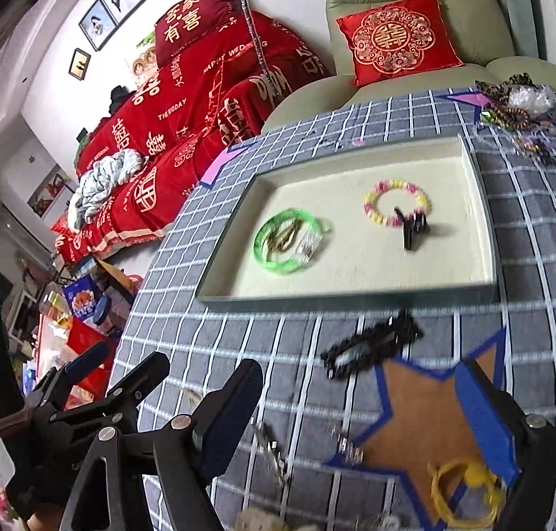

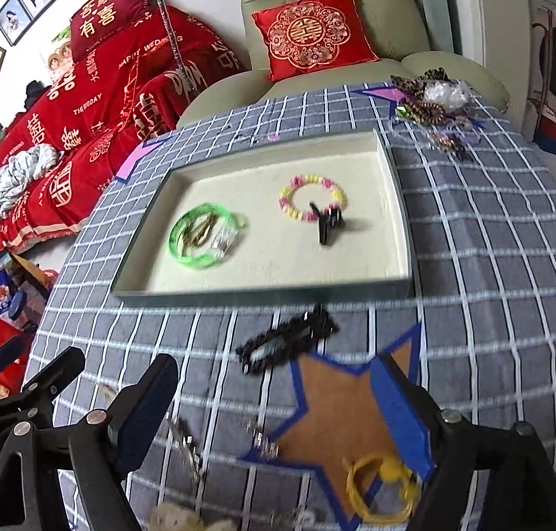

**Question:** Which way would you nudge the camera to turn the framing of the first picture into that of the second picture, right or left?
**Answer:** Right

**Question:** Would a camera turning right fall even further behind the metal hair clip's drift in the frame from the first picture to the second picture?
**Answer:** Yes

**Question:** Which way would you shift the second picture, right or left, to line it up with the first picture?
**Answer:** Right

